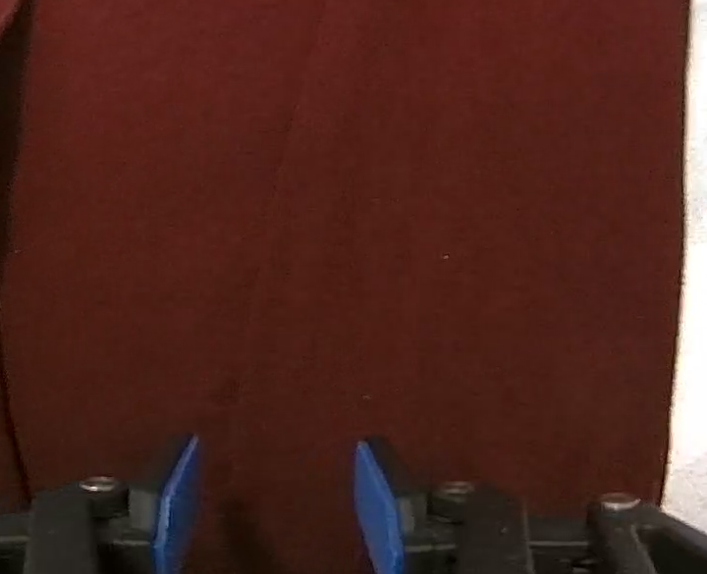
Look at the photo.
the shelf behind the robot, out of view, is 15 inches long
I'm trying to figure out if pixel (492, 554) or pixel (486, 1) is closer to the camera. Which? pixel (492, 554)
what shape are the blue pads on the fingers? flat and roughly rectangular
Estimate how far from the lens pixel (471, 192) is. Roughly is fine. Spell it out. twenty centimetres
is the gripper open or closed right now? the gripper is open, with a gap between its fingers.
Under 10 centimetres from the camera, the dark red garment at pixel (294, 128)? no
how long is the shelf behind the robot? 15 inches
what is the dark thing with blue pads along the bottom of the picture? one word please gripper
